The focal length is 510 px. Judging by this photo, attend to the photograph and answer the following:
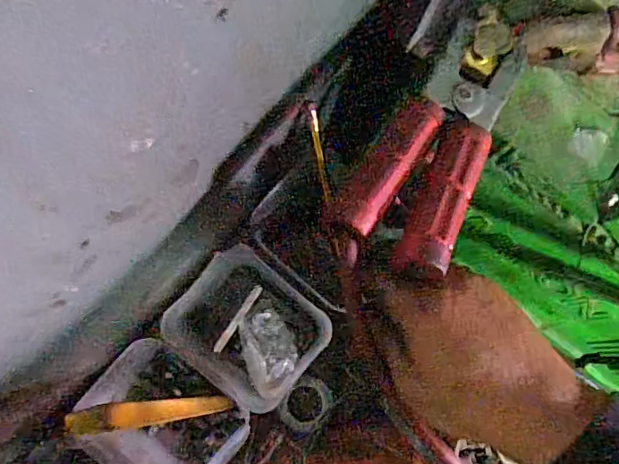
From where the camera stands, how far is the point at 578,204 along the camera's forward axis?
1.113 ft

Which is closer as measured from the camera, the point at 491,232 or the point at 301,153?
the point at 301,153

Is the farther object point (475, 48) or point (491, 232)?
point (491, 232)

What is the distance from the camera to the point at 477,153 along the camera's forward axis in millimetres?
286

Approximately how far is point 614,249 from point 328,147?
0.20m

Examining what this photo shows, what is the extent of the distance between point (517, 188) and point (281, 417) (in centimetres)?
25.9

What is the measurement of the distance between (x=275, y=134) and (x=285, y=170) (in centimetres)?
2.6

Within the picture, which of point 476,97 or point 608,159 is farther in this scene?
point 608,159

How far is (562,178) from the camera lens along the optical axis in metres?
0.34

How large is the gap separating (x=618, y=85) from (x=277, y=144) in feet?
0.76

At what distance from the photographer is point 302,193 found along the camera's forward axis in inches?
14.81

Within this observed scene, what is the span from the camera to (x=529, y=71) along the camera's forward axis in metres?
0.34

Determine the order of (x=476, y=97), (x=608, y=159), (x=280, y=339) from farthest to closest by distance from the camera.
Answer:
(x=280, y=339) > (x=608, y=159) > (x=476, y=97)

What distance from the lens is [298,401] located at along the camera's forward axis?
16.71 inches

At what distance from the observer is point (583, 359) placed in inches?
19.90

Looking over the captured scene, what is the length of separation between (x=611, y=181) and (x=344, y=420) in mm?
266

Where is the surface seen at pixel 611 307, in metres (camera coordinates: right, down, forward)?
(0.239, 0.060, 0.404)

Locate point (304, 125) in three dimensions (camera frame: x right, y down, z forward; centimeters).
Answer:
(-0.3, -7.1, 35.9)

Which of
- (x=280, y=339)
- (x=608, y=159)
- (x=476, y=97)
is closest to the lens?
(x=476, y=97)

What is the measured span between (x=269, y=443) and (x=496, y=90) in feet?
1.04

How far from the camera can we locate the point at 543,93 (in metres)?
0.34

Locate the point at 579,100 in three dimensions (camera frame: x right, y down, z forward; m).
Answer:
(0.177, -0.085, 0.349)

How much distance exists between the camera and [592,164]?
34.0 cm
